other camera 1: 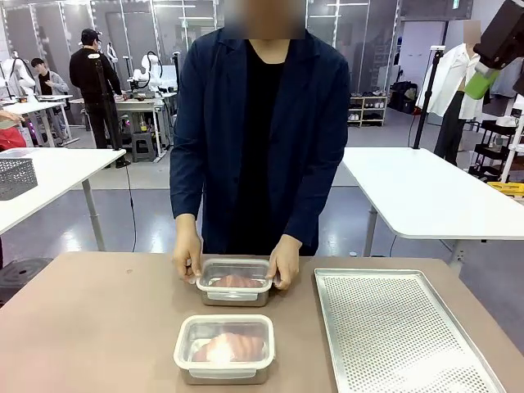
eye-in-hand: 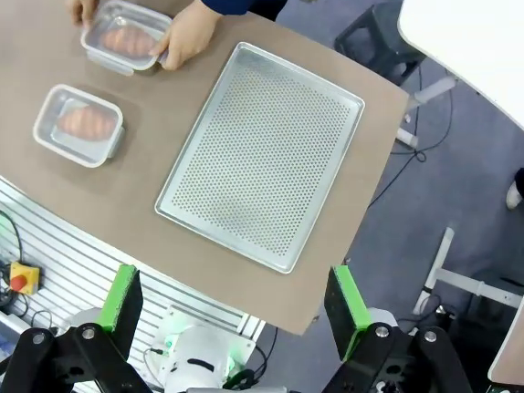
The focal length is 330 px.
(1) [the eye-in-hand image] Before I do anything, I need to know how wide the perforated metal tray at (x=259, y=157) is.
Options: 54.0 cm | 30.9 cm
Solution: 30.9 cm
